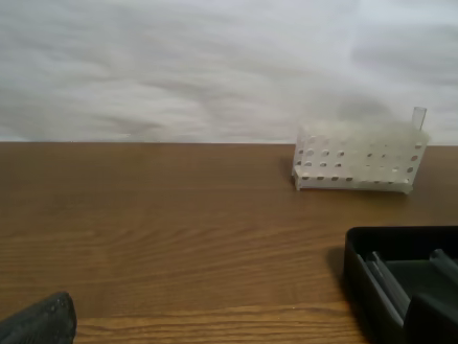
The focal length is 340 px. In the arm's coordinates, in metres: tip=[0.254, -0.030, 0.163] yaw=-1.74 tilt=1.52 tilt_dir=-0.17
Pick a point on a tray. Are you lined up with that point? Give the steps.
Tray: at (433, 232)
Spot straight below the gripper: below the image
Offset right in the image ≈ 0.214 m
Offset up in the image ≈ 0.237 m
Image right, in the arm's axes = (cos(yaw), sin(yaw)) = (cos(-1.74), sin(-1.74)) = (-0.168, -0.986)
Image up, in the arm's axes = (-sin(yaw), cos(yaw)) = (0.986, -0.168)
Move = offset right × image right + offset up × image up = 0.214 × (-0.168, -0.986) + 0.237 × (0.986, -0.168) = (0.198, -0.251) m
New position = tip + move = (0.254, -0.030) + (0.198, -0.251) = (0.452, -0.281) m
Length of the move = √(0.198² + (-0.251)²) = 0.320 m
Lined up (within 0.02 m)? 0.320 ≥ 0.02, so no
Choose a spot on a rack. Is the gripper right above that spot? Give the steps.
Rack: at (359, 160)
Spot straight below the gripper: below the image
Offset right in the image ≈ 0.169 m
Offset up in the image ≈ 0.385 m
Image right, in the arm's axes = (cos(yaw), sin(yaw)) = (cos(-1.74), sin(-1.74)) = (-0.168, -0.986)
Image up, in the arm's axes = (-sin(yaw), cos(yaw)) = (0.986, -0.168)
Move = offset right × image right + offset up × image up = 0.169 × (-0.168, -0.986) + 0.385 × (0.986, -0.168) = (0.351, -0.231) m
New position = tip + move = (0.254, -0.030) + (0.351, -0.231) = (0.605, -0.261) m
Length of the move = √(0.351² + (-0.231)²) = 0.420 m
Lined up (within 0.02 m)? 0.420 ≥ 0.02, so no
